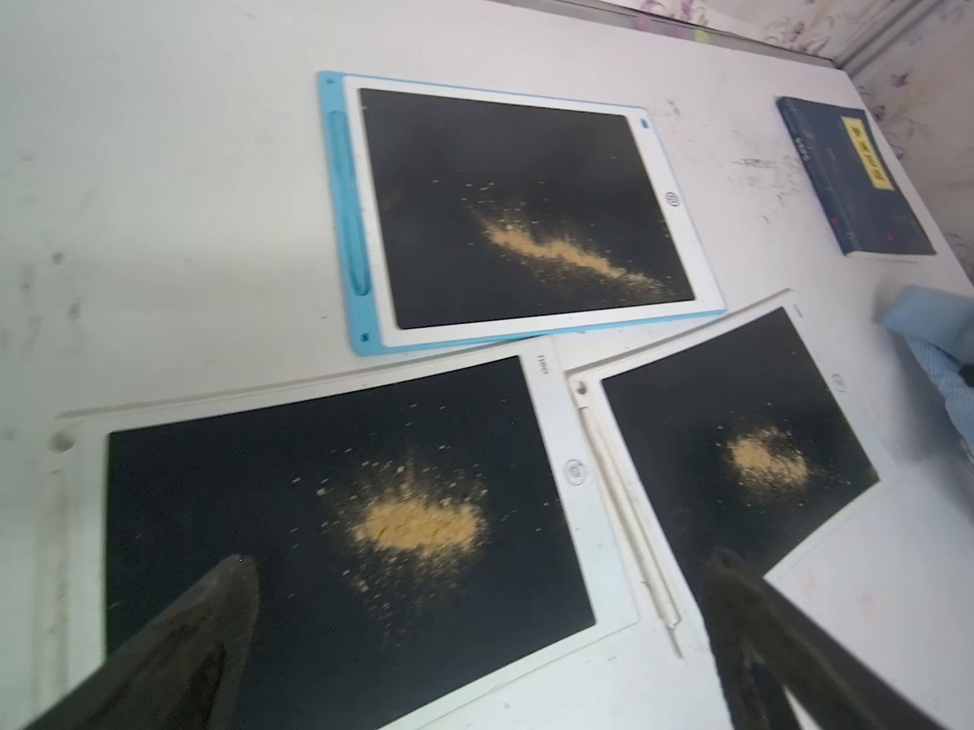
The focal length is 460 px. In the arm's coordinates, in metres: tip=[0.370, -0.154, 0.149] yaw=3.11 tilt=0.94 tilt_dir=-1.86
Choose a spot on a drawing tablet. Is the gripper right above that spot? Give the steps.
Drawing tablet: pixel (513, 220)
Going straight down, the gripper lands at: (383, 557)
Gap right in the image ~ 0.072 m
Gap up in the image ~ 0.195 m
Image right, in the arm's axes = (cos(yaw), sin(yaw)) = (cos(3.11), sin(3.11)) = (-1.000, 0.032)
Image up, in the arm's axes = (-sin(yaw), cos(yaw)) = (-0.032, -1.000)
Move = gap right * image right + gap up * image up = 0.072 * (-1.000, 0.032) + 0.195 * (-0.032, -1.000) = (-0.078, -0.193) m
Target = tip + move = (0.370, -0.154) + (-0.078, -0.193) = (0.292, -0.347) m
Length of the move = sqrt((-0.078)**2 + (-0.193)**2) = 0.208 m
Lined up (within 0.02 m)? 0.208 >= 0.02, so no
